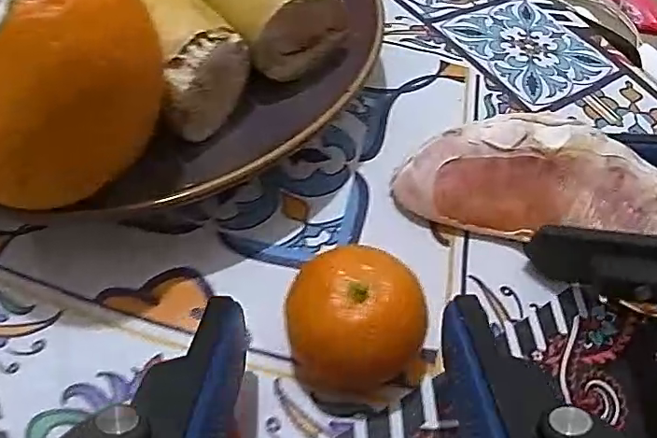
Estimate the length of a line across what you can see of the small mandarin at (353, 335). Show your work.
True size ~ 3.6 cm
Edges: (347, 395), (364, 245)
Apparent size = sqrt((364 - 347)**2 + (395 - 245)**2) = 151 px
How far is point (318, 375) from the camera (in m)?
0.128
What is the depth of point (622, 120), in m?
0.225
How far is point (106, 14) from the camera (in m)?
0.119
